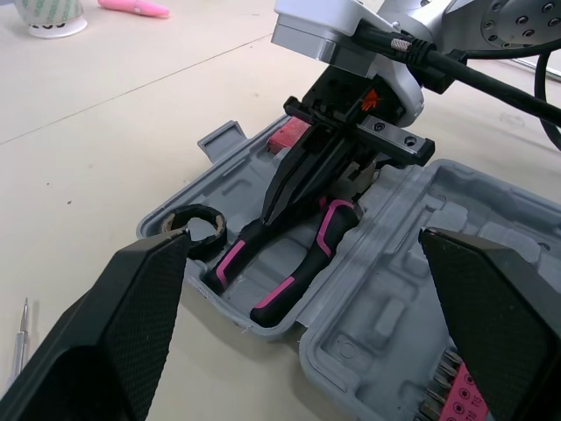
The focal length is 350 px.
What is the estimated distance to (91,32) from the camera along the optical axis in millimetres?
478

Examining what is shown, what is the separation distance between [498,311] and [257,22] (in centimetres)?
52.6

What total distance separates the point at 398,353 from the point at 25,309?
208 millimetres

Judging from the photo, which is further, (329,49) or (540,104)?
(329,49)

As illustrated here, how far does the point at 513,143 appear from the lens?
30.2cm

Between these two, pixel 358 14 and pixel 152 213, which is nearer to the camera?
pixel 358 14

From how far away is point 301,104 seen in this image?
0.220 meters

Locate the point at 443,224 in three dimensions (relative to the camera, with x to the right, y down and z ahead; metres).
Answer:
(0.107, 0.010, 0.224)

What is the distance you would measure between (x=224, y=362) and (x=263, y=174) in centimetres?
13.5

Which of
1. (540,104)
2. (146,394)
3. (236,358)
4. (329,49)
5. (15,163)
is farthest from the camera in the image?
(15,163)

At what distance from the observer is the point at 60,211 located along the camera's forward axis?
0.251m

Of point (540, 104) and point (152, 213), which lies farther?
point (152, 213)

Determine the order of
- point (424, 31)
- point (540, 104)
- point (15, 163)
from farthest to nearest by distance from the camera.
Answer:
1. point (15, 163)
2. point (424, 31)
3. point (540, 104)

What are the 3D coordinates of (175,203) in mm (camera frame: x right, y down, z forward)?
(-69, -4, 231)

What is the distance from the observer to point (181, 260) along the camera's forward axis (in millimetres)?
94

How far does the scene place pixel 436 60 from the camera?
0.132m

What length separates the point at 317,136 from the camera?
0.688 feet

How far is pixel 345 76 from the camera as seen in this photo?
0.662ft

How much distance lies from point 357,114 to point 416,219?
0.082 metres

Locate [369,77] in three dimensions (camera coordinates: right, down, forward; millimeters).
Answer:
(50, -73, 190)

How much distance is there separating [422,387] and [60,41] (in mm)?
562

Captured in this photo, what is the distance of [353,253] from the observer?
0.680 feet

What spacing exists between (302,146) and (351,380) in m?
0.131
